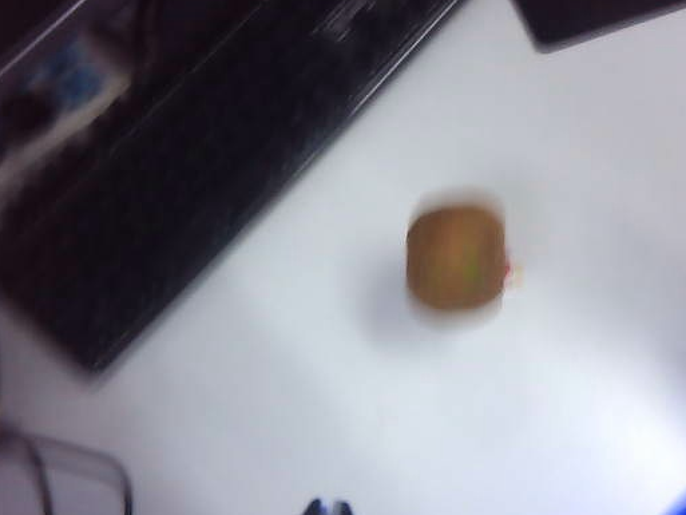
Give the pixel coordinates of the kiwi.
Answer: (456,257)
